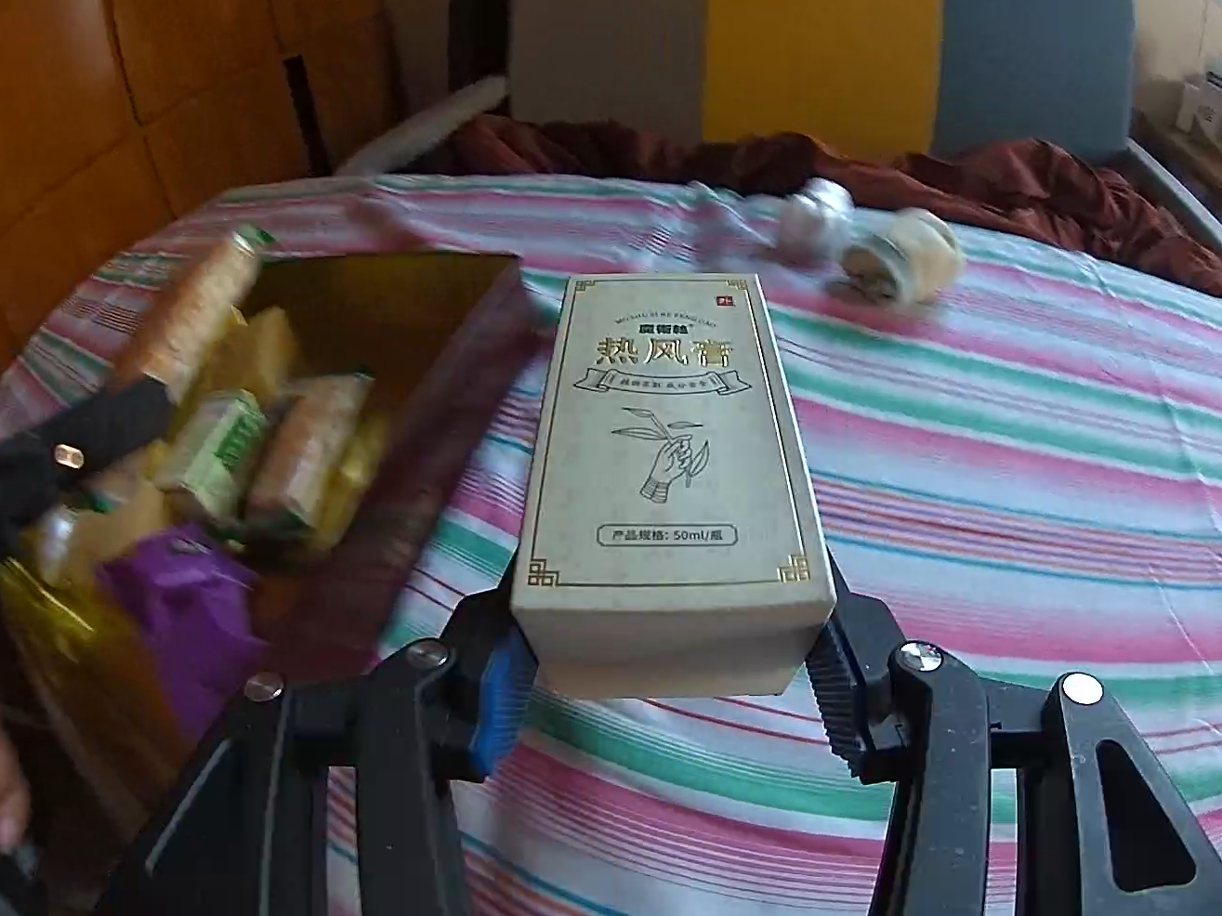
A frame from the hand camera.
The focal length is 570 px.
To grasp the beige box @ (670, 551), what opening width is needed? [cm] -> Looks like 5.3 cm.
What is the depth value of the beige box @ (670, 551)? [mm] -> Its depth is about 94 mm.
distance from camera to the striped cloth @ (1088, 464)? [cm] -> The camera is 23.1 cm from the striped cloth @ (1088, 464).
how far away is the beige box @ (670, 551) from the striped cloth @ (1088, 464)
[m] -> Roughly 0.252 m in a straight line.
